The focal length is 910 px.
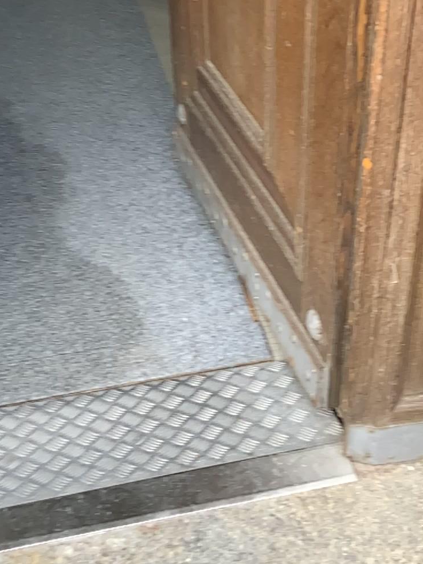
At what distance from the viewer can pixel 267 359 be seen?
2067 millimetres

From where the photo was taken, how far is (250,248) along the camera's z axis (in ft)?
6.81

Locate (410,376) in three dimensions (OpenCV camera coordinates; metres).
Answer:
(0.36, 0.17, 1.66)

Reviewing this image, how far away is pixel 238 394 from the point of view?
1.98m

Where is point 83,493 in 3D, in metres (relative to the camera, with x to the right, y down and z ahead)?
(-0.24, 0.40, 1.76)

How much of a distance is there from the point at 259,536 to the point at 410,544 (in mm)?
268

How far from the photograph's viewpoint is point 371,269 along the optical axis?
148 cm

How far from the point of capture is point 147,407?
6.44 ft

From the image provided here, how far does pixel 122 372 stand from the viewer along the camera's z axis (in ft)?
6.77

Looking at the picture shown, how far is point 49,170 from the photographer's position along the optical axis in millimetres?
2784

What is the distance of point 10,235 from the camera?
2.52 meters

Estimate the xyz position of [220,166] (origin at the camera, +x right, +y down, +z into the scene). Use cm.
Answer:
(2, -28, 216)

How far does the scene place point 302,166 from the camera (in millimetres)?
1659
